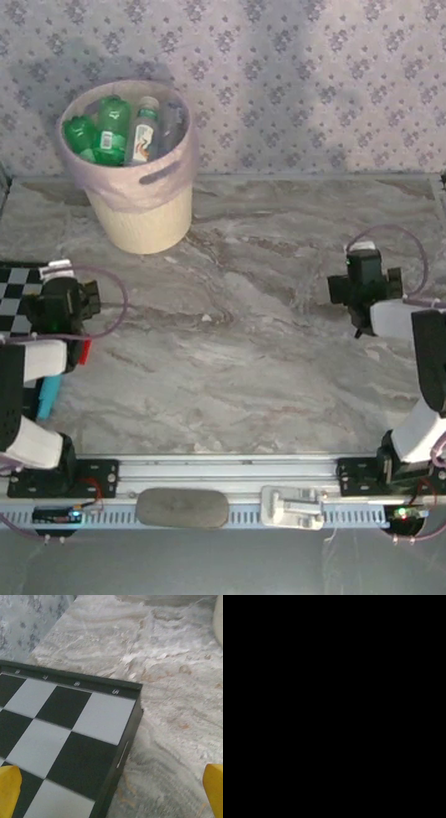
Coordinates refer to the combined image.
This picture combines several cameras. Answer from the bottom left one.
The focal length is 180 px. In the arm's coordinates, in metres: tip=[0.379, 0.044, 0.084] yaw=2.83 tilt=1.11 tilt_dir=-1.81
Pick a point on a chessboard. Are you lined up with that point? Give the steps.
Chessboard: at (50, 729)
Going straight down, the gripper lands at: (124, 801)
Gap right in the image ≈ -0.053 m
Gap up in the image ≈ 0.047 m
Image right, in the arm's axes = (cos(yaw), sin(yaw)) = (cos(2.83), sin(2.83)) = (-0.952, 0.307)
Image up, in the arm's axes = (-sin(yaw), cos(yaw)) = (-0.307, -0.952)
Move = gap right * image right + gap up * image up = -0.053 * (-0.952, 0.307) + 0.047 * (-0.307, -0.952) = (0.036, -0.061) m
Target = tip + move = (0.379, 0.044) + (0.036, -0.061) = (0.415, -0.017) m
Distance to move = sqrt(0.036^2 + (-0.061)^2) = 0.071 m
Lined up (within 0.02 m)? 0.071 >= 0.02, so no
